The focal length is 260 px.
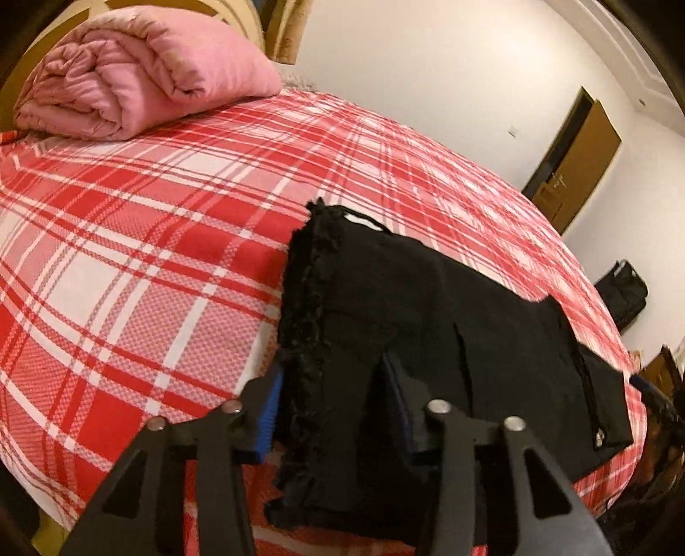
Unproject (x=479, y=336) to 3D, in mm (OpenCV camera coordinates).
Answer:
(94, 29, 151)

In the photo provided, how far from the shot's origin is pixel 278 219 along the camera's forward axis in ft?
0.62

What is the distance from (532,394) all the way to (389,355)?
14.4cm

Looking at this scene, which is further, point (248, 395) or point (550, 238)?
point (550, 238)

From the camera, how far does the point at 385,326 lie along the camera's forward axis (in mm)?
120

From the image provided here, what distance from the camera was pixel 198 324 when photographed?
0.395ft

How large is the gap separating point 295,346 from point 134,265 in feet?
0.37

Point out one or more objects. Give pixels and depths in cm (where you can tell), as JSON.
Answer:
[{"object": "black bag", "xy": [623, 295]}, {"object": "red plaid bed", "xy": [129, 257], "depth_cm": 12.5}, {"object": "brown door", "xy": [574, 171]}]

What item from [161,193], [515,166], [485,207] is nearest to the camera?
[161,193]

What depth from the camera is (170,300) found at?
0.398 feet

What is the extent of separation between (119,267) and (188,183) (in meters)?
0.10

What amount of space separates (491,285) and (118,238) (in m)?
0.29

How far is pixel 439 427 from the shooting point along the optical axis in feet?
0.22

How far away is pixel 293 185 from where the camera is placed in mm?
236

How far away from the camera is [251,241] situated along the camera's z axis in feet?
0.55

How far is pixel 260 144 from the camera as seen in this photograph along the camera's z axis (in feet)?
0.93

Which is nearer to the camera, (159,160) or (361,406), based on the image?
(361,406)

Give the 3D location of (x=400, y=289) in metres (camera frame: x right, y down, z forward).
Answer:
(0.034, -0.001, 0.133)
